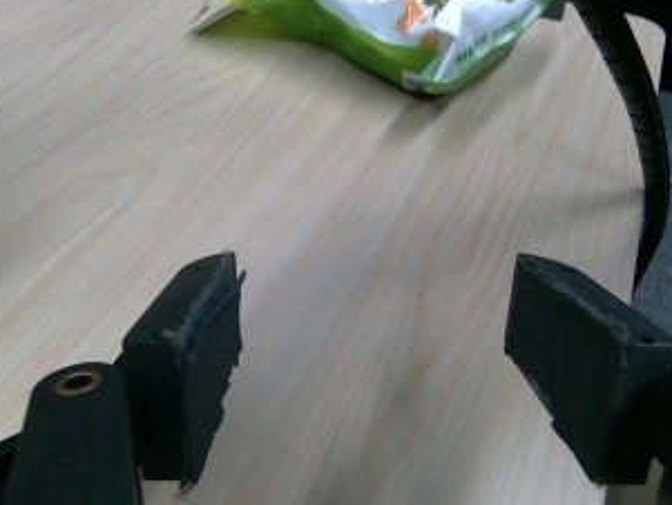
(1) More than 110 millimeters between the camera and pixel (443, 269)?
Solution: Yes
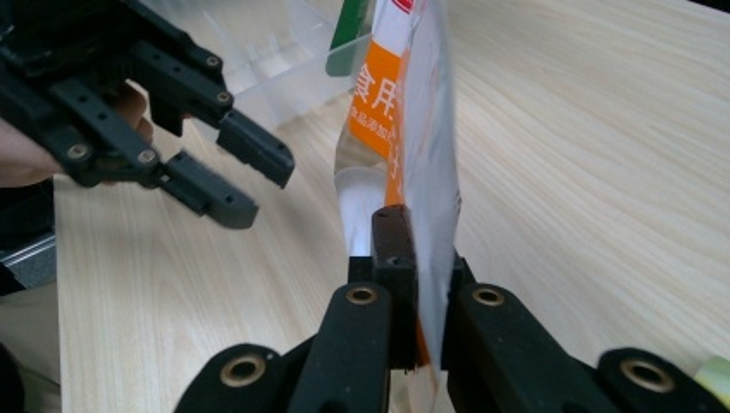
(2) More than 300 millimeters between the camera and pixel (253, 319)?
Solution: No
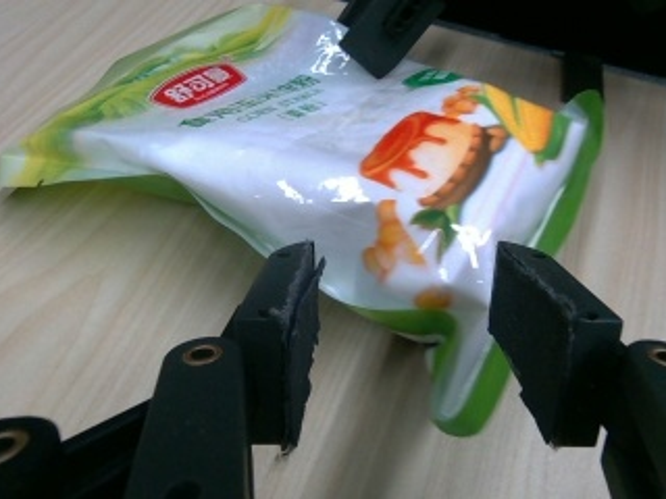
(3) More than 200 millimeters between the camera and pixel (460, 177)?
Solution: No
